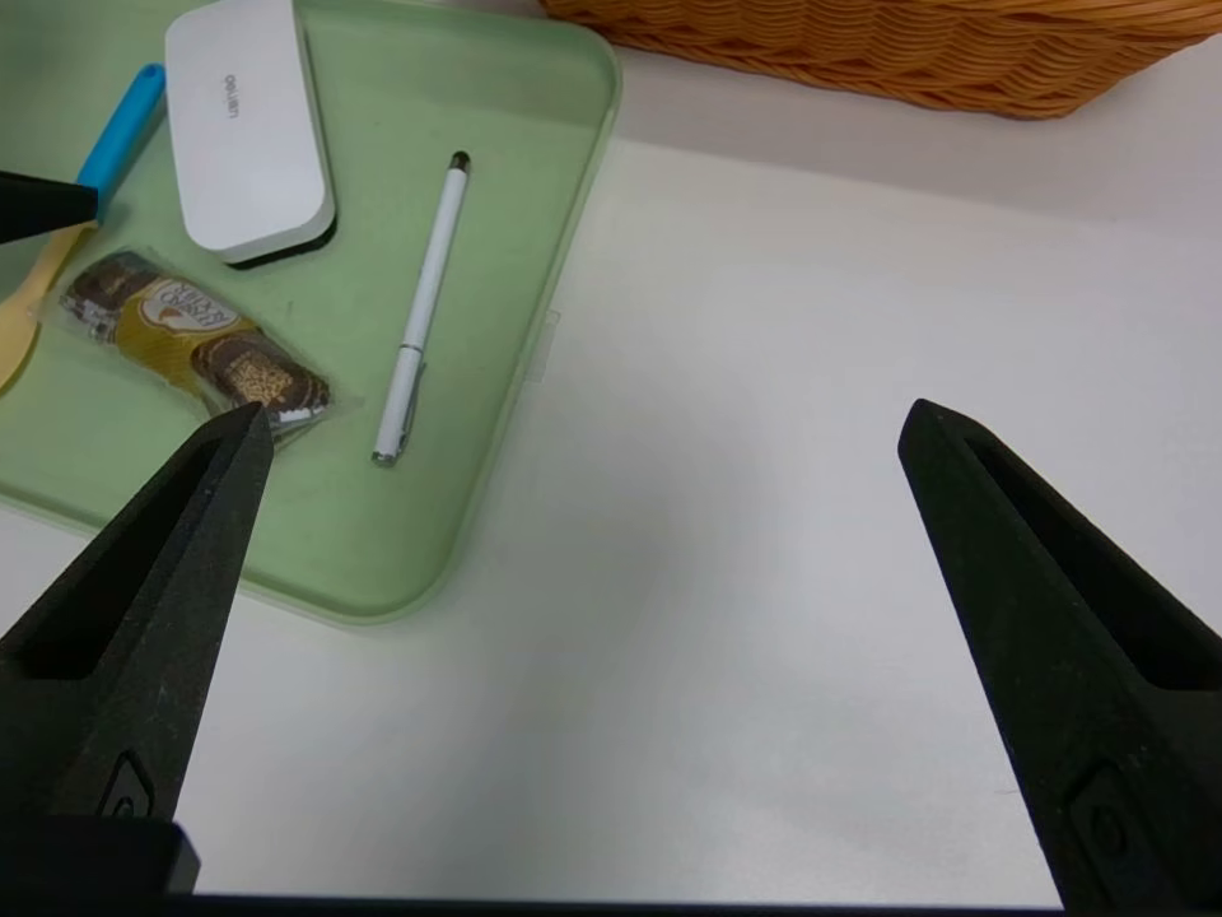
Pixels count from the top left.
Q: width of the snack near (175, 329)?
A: 3.7 cm
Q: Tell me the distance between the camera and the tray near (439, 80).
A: 36.8 cm
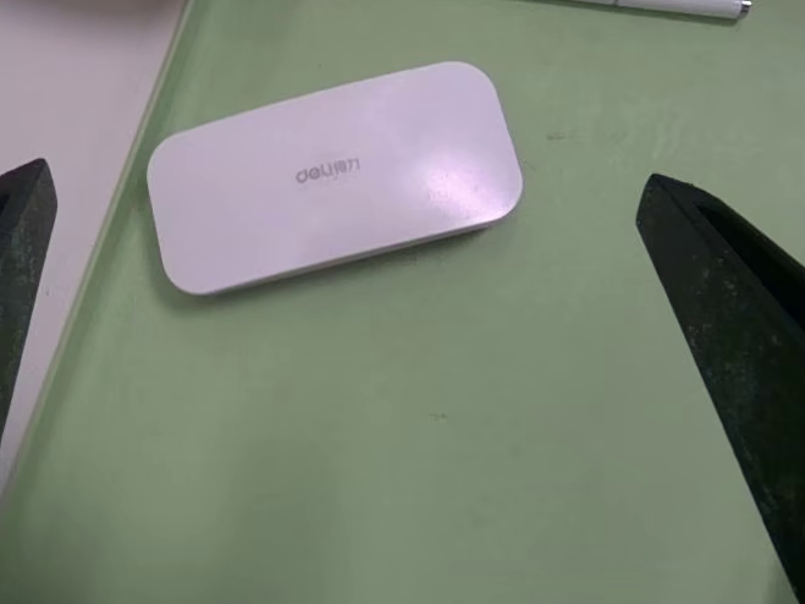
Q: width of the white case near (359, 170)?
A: 6.1 cm
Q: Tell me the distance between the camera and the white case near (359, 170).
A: 27.4 cm
